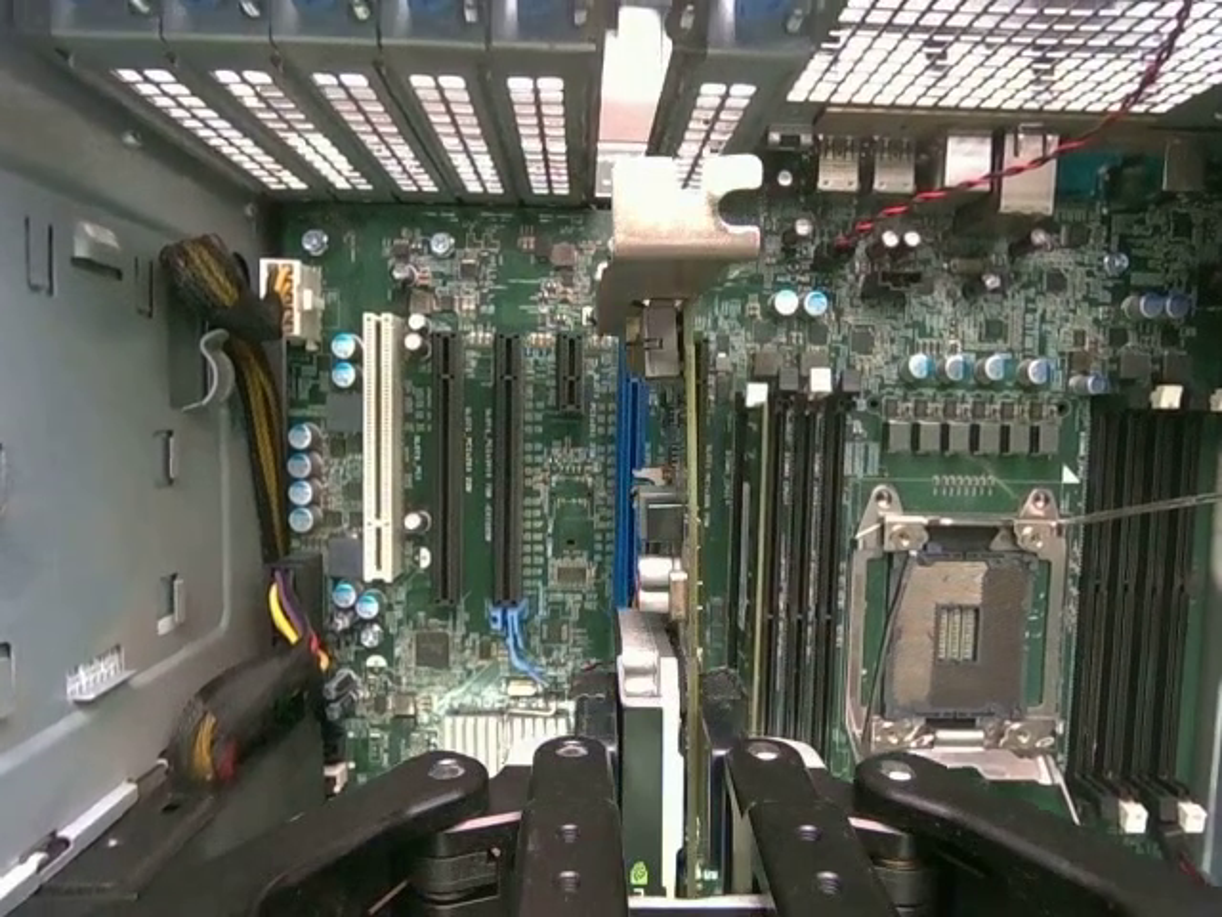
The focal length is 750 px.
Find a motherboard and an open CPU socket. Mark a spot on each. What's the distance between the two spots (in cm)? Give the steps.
Motherboard: at (554, 497), depth ≈ 25.6 cm
Open CPU socket: at (949, 633), depth ≈ 26.3 cm
Difference across the image ≈ 14.6 cm
Depth difference = 26.3 - 25.6 = 0.7 cm
Total distance = √(difference across the image² + depth difference²) = √(14.6² + 0.7²) = 14.6 cm
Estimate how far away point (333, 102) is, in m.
0.167
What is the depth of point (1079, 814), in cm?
27.0
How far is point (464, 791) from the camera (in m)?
0.095
